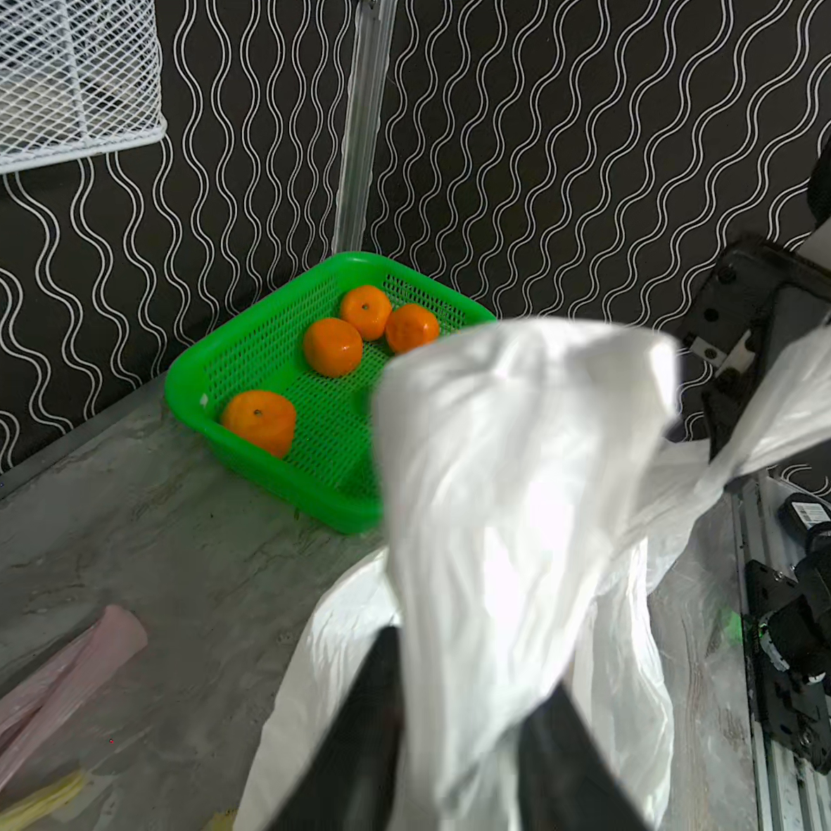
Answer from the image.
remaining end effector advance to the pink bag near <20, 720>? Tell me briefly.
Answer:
13 centimeters in the pointing direction.
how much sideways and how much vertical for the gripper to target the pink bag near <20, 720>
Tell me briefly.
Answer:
About 30 centimeters left and 25 centimeters down.
